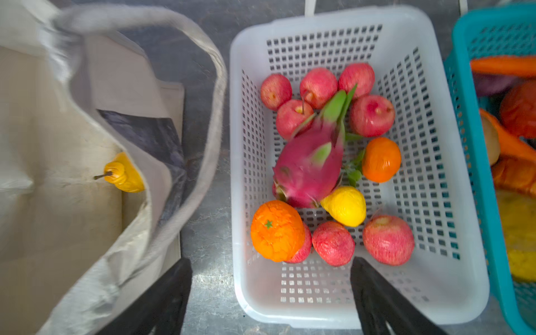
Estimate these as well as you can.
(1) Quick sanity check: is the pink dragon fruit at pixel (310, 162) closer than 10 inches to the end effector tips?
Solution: Yep
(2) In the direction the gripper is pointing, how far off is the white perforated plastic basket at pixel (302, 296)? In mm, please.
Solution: The white perforated plastic basket at pixel (302, 296): 69 millimeters.
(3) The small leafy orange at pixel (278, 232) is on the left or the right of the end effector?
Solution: Right for the small leafy orange at pixel (278, 232).
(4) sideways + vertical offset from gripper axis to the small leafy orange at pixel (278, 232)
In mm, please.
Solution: Aligning the claw with the small leafy orange at pixel (278, 232) in the gripper's frame takes 11 millimeters to the right and 73 millimeters down.
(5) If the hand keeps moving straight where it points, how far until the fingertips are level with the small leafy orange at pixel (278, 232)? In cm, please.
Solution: 9.2 centimeters.
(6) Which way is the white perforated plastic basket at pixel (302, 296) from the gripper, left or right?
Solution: From what I can see, right.
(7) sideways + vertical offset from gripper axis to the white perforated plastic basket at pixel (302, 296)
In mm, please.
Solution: The sideways and vertical offset from the gripper's axis to the white perforated plastic basket at pixel (302, 296) is 39 millimeters to the right and 144 millimeters down.
